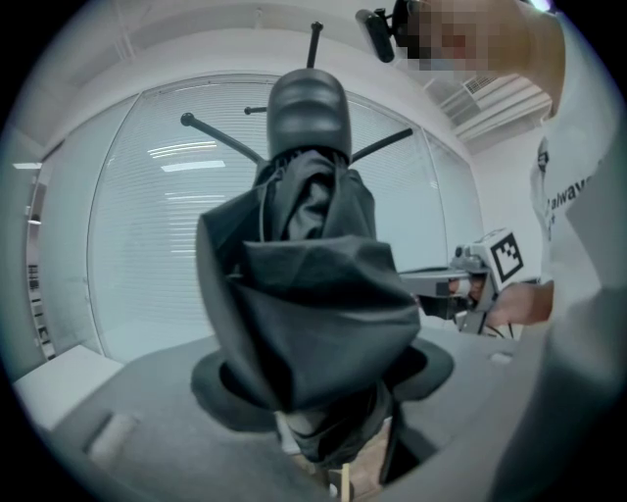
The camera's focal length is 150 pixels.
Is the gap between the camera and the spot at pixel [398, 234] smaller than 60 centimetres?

no

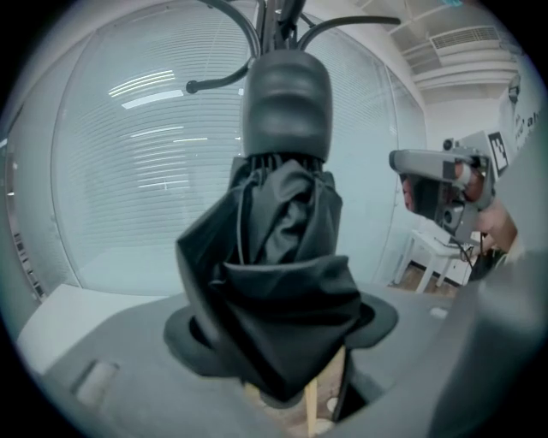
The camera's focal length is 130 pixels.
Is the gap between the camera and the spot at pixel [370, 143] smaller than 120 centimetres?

yes

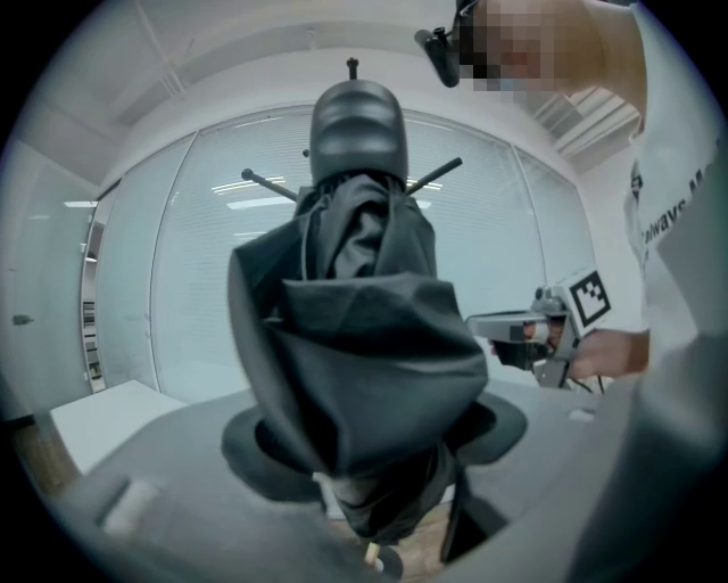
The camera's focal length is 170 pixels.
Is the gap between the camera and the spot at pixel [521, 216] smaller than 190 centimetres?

yes

